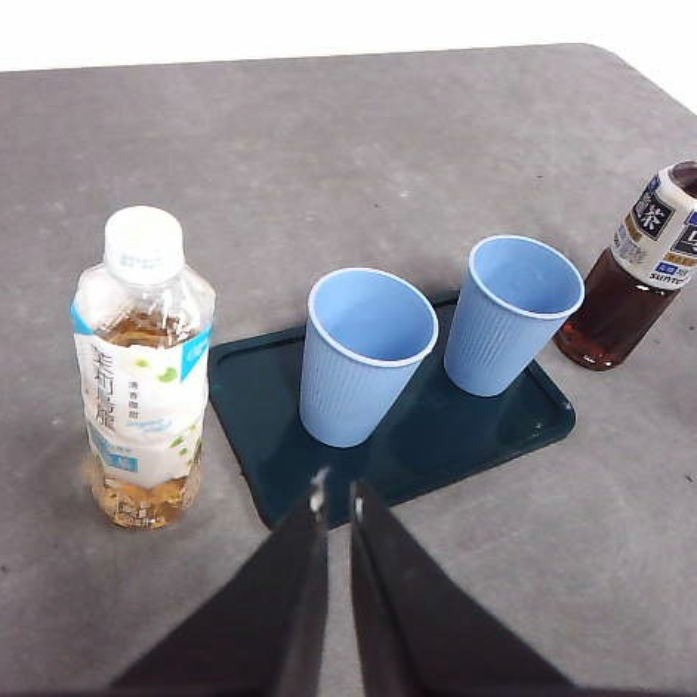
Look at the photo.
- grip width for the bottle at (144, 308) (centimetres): 5.6
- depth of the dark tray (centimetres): 50.2
